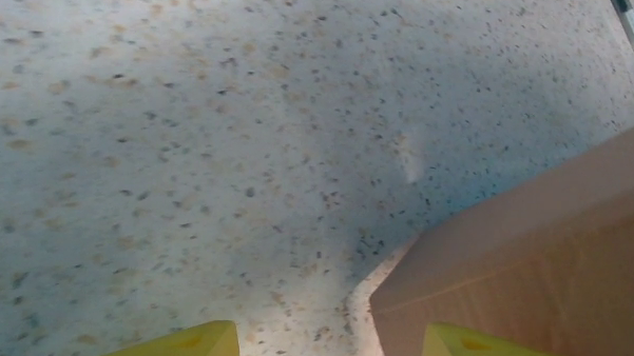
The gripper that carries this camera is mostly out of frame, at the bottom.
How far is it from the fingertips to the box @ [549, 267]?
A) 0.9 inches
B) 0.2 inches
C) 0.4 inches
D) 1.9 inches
D
